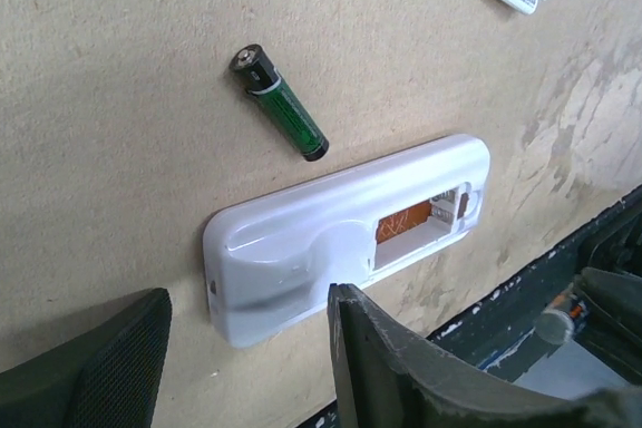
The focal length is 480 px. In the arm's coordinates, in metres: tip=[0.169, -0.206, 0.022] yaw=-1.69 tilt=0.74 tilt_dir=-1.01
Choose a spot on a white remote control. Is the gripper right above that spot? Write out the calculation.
White remote control: at (326, 242)
Going straight down, the gripper lands at: (252, 289)
Error right in the image ≈ 0.027 m
Error up in the image ≈ 0.010 m
Image right, in the arm's axes = (cos(yaw), sin(yaw)) = (cos(-1.69), sin(-1.69)) = (-0.119, -0.993)
Image up, in the arm's axes = (-sin(yaw), cos(yaw)) = (0.993, -0.119)
Move = error right × image right + error up × image up = 0.027 × (-0.119, -0.993) + 0.010 × (0.993, -0.119) = (0.007, -0.028) m
New position = tip + move = (0.169, -0.206) + (0.007, -0.028) = (0.176, -0.234) m
Length of the move = √(0.007² + (-0.028)²) = 0.029 m
Lined up (within 0.02 m)? 0.029 ≥ 0.02, so no
